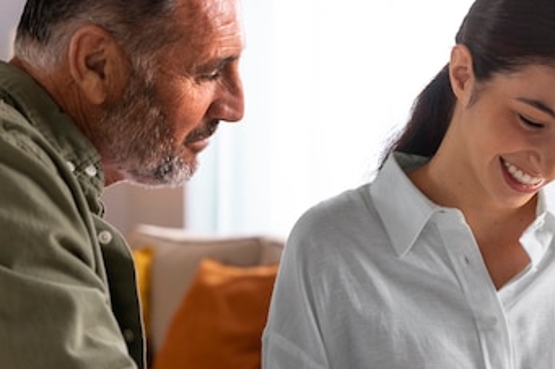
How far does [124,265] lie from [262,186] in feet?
12.2

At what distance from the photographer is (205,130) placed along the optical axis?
4.05 feet

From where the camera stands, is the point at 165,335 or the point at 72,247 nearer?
the point at 72,247

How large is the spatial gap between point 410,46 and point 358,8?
0.93ft

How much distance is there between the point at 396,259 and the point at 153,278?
116 inches

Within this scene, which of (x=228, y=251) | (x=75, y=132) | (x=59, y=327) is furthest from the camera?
(x=228, y=251)

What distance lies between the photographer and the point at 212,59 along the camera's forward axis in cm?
119

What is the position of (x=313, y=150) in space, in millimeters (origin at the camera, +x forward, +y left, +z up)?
(4708, -133, 127)

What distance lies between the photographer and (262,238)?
4.22 m

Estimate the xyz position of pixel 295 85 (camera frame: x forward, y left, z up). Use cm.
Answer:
(480, -7, 38)

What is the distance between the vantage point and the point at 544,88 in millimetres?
1462

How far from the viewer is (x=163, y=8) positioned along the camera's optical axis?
1.15m

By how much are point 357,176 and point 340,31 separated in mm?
538

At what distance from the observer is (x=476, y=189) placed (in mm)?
1569

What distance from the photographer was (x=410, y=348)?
4.81ft

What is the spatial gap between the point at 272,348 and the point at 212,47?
0.42m

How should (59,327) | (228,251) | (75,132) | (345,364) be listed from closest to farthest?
(59,327) → (75,132) → (345,364) → (228,251)

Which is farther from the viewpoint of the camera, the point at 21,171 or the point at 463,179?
the point at 463,179

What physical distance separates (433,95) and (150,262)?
2.89 meters

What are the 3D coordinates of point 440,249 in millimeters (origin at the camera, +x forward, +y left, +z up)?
(1539, -199, -80)

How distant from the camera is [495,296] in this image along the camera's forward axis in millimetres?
1497

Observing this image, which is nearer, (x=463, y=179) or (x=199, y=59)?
(x=199, y=59)

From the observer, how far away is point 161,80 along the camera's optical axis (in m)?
1.16
